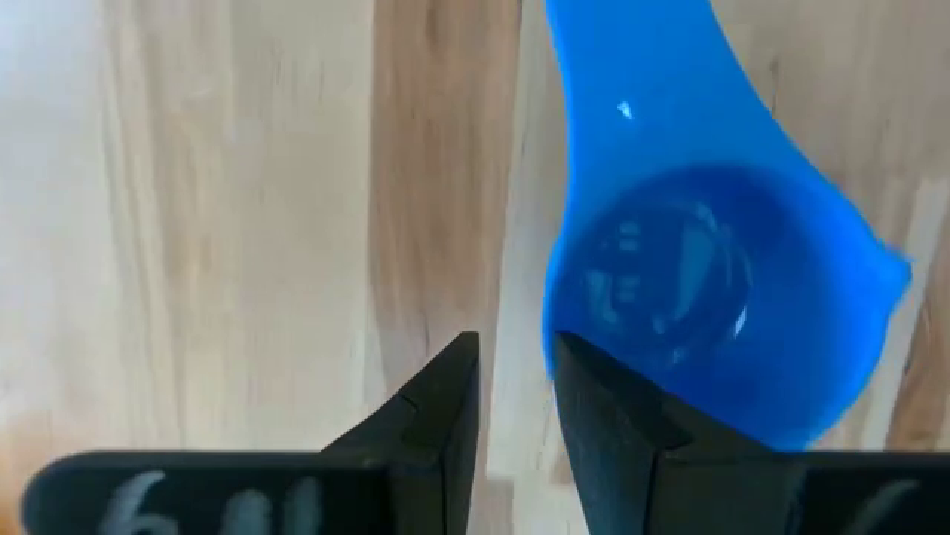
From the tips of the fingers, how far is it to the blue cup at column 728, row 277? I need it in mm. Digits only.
73
